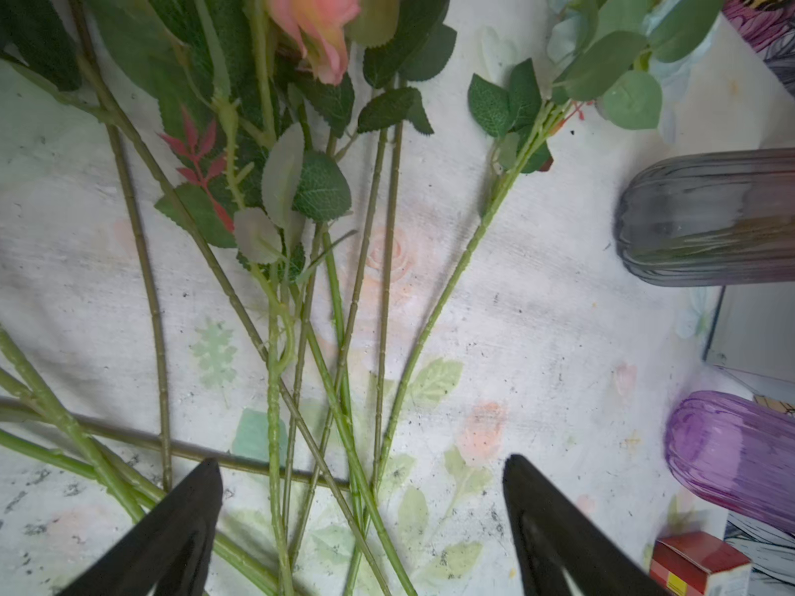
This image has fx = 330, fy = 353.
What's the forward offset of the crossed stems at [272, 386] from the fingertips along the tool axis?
65 millimeters
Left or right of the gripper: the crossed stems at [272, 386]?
Left
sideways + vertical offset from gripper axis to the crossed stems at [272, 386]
47 millimeters left and 27 millimeters down
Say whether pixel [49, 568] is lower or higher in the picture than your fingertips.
Lower
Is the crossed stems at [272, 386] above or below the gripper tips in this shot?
Above
